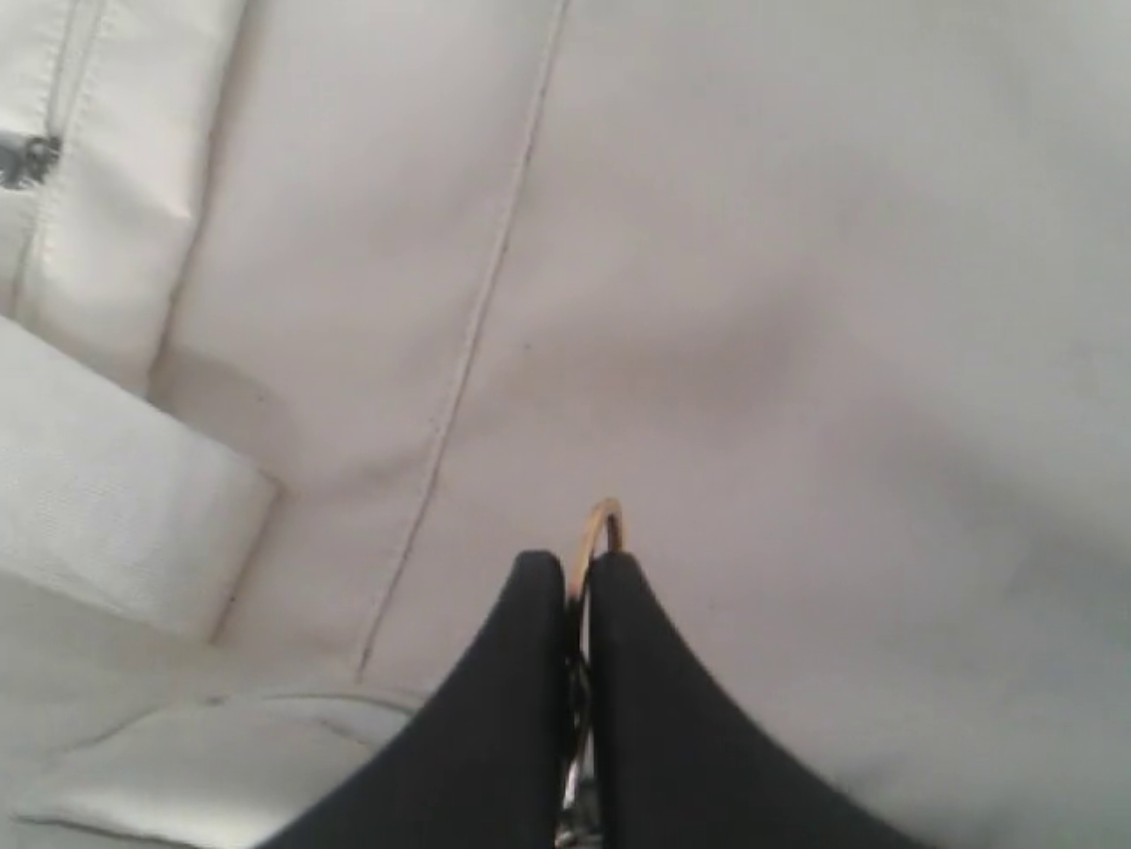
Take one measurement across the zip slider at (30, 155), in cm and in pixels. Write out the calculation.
Actual size ≈ 1.2 cm
Edges: (30, 137), (30, 188)
Size in pixels = 188 − 137 = 51 px
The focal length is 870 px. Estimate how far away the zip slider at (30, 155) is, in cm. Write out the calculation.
Distance from the camera = focal length × actual size ÷ size in pixels = 870 × 1.2 ÷ 51 = 20.5 cm
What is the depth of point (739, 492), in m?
0.194
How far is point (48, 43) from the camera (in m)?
0.207
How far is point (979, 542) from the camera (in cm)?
19.0
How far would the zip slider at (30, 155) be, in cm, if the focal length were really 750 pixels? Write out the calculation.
Distance from the camera = focal length × actual size ÷ size in pixels = 750 × 1.2 ÷ 51 = 17.6 cm
